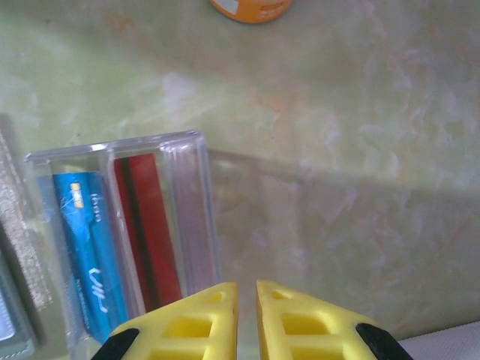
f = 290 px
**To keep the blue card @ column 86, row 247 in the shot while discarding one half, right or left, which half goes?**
right

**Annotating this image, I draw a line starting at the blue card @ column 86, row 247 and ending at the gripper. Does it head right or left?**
right

